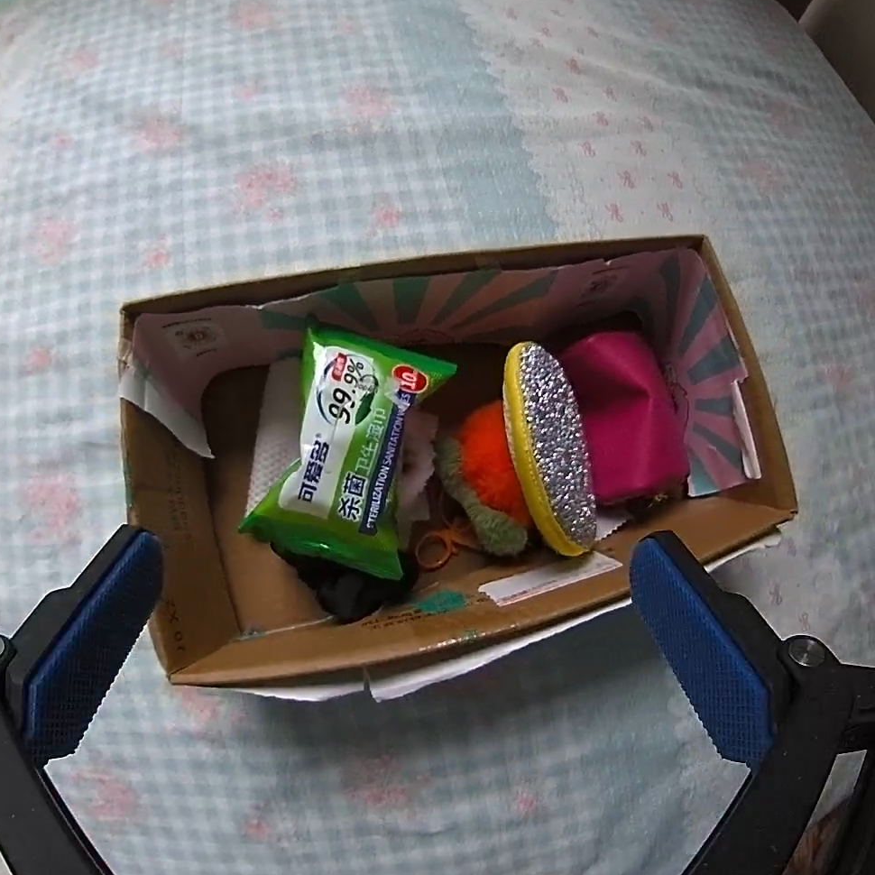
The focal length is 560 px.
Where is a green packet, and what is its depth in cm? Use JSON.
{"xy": [331, 508], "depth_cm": 23.3}
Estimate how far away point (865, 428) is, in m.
0.349
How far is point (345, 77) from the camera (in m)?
0.409
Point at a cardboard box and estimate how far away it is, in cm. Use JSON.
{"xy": [235, 618], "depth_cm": 27.7}
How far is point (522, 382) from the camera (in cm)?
24.3
